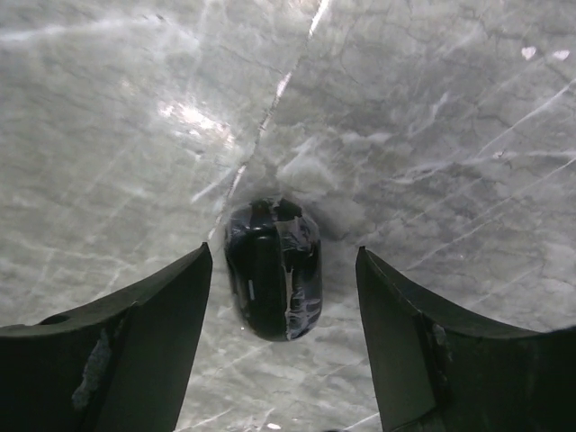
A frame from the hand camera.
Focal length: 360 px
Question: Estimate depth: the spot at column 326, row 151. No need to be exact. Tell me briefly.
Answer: 0.14 meters.

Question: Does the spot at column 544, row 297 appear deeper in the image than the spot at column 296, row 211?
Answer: yes

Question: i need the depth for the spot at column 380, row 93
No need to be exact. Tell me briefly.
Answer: Depth: 0.13 meters.

